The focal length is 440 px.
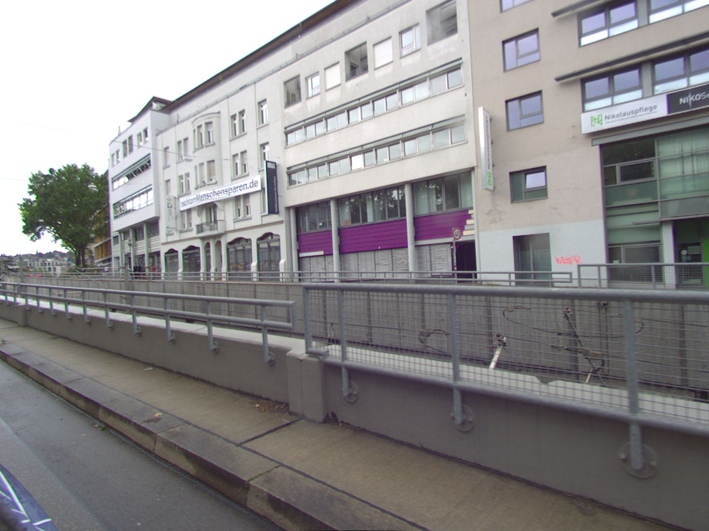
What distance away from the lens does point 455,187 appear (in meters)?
29.3

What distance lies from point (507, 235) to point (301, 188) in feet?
52.7

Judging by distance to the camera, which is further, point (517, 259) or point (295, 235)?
point (295, 235)

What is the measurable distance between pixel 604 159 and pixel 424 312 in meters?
13.6

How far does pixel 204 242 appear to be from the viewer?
4171 centimetres

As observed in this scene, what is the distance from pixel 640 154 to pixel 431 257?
11.6m

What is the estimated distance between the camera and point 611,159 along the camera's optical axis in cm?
2009

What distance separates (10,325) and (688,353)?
15038 mm

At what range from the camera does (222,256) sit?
39462 mm

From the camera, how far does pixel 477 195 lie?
2359cm

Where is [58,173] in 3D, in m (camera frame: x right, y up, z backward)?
(-47.43, 14.42, -71.05)

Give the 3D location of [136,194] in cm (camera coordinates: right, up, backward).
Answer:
(-2524, 802, -5138)

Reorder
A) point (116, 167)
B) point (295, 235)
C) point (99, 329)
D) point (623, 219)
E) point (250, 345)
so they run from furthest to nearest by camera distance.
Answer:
point (116, 167), point (295, 235), point (623, 219), point (250, 345), point (99, 329)

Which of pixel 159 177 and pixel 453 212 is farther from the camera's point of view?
pixel 159 177

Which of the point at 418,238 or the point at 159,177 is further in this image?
the point at 159,177

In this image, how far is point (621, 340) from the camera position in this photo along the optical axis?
30.3 ft

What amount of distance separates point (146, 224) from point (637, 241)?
49.0m

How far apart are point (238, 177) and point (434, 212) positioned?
63.6 feet

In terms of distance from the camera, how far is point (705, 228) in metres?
19.0

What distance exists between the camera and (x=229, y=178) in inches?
1522

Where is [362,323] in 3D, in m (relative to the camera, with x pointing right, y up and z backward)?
(0.26, -1.79, -13.99)

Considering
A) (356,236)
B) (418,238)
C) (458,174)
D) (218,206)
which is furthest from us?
(218,206)

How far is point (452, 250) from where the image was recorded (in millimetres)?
20737
